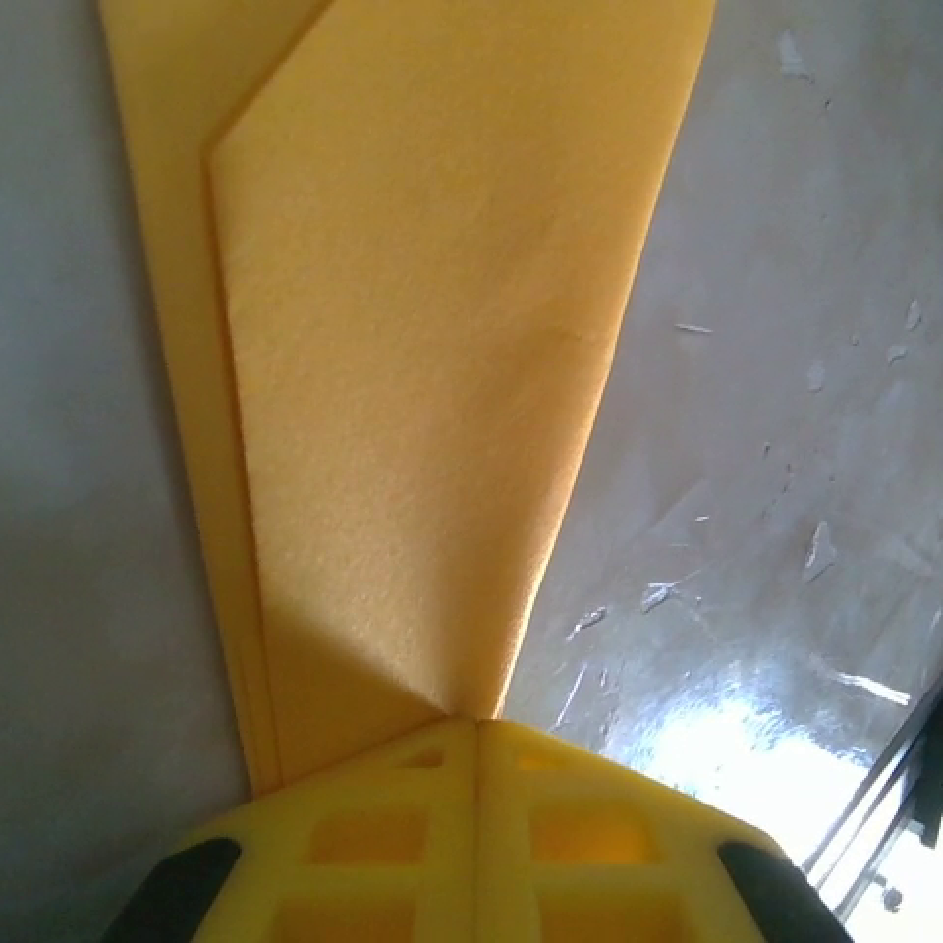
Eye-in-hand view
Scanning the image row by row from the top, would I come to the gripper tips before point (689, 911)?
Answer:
Yes.
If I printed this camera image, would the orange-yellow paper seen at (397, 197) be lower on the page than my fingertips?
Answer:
No.
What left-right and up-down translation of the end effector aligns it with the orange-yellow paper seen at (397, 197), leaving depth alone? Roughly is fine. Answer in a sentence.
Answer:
Slide 7 millimetres to the left and 64 millimetres up.
